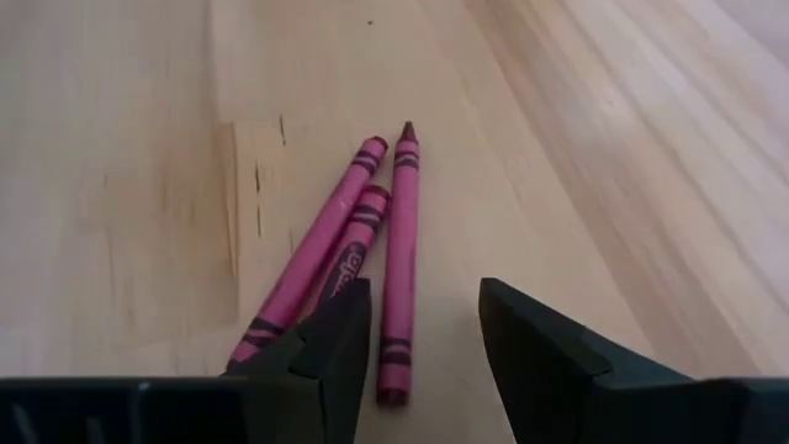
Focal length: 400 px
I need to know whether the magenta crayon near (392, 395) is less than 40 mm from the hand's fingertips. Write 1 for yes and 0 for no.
1
